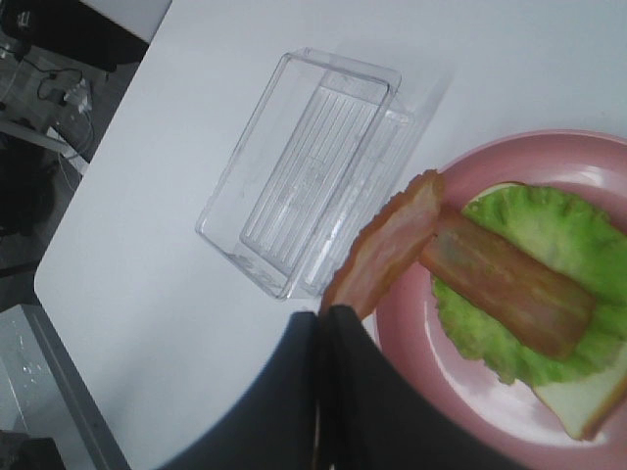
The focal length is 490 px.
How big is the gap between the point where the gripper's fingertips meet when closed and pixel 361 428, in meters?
0.051

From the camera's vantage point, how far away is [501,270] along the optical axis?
296mm

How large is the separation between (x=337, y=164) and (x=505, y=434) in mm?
244

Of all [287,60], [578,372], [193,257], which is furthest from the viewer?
[193,257]

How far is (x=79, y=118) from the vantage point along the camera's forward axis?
255.1 centimetres

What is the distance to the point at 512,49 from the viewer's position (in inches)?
14.33

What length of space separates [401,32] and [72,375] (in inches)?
41.03

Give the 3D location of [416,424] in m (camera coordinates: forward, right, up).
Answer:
(0.071, 0.015, -0.030)

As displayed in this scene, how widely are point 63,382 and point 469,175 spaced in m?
1.085

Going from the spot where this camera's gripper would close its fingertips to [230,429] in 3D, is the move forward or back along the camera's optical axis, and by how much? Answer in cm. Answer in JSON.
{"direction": "back", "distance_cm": 5.0}

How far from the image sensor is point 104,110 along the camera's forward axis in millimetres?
2411

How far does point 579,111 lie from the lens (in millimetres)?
325

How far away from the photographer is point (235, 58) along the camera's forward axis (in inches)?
22.51

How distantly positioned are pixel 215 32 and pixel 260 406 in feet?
1.987

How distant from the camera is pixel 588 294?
266 millimetres

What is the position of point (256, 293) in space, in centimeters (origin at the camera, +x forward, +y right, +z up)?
(45.7, -5.4, -7.1)

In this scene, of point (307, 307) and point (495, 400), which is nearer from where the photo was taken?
point (495, 400)

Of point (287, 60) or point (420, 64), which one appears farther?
point (287, 60)

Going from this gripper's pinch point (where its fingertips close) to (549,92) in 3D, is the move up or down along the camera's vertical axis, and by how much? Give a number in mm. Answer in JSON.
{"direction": "up", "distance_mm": 118}

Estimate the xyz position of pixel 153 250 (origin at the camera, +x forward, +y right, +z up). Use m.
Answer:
(0.572, -0.187, -0.038)

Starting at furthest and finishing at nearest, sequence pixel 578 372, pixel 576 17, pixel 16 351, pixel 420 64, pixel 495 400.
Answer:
pixel 16 351, pixel 420 64, pixel 576 17, pixel 495 400, pixel 578 372

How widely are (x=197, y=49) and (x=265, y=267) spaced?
12.93 inches

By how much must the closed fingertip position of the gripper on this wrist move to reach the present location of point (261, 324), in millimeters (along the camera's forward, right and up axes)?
(322, -48, -65)

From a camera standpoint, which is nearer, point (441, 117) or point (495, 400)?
point (495, 400)

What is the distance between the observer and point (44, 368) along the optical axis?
3.761 ft

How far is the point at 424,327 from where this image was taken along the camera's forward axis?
339mm

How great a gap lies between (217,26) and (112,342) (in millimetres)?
400
